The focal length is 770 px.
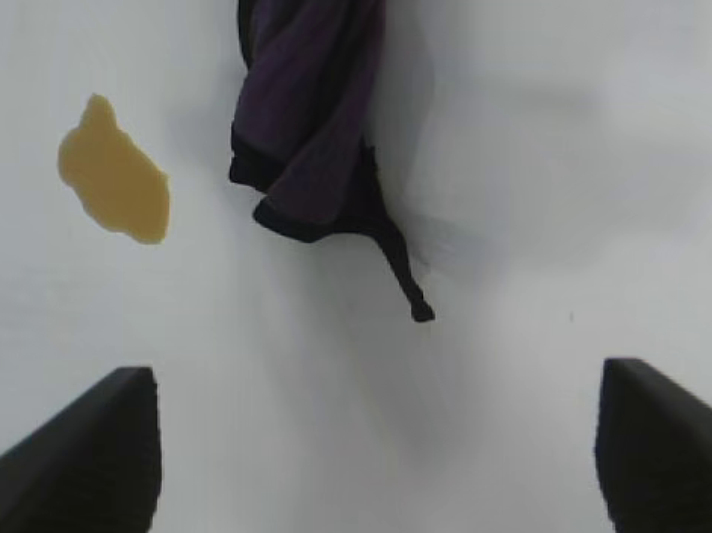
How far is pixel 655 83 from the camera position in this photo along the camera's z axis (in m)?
0.232

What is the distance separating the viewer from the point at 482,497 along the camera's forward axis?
0.291m

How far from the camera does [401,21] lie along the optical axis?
267 millimetres

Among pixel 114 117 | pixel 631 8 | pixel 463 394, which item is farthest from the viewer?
pixel 114 117

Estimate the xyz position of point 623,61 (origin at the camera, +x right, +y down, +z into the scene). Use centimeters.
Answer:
(8.2, -6.3, 23.5)

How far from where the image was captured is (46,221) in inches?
15.04

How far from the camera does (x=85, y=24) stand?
0.343m

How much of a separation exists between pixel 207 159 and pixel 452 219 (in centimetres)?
11.3

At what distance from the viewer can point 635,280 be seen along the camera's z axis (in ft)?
0.810

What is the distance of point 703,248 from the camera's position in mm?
235

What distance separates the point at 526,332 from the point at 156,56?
7.50 inches

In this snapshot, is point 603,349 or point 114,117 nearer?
point 603,349

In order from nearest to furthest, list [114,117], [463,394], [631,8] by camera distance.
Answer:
[631,8] < [463,394] < [114,117]

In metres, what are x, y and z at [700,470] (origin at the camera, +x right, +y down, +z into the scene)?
(0.039, 0.023, 0.090)

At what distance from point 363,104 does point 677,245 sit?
11.0 cm

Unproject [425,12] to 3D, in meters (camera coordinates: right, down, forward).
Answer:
(0.024, -0.087, 0.262)

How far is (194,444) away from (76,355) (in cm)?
8.0

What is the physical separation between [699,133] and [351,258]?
0.429ft

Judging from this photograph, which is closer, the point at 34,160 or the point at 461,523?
the point at 461,523

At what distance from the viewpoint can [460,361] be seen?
284 millimetres

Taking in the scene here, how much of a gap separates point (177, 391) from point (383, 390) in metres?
0.109

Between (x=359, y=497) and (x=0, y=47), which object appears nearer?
(x=359, y=497)

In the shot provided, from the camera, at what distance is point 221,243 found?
0.331 m
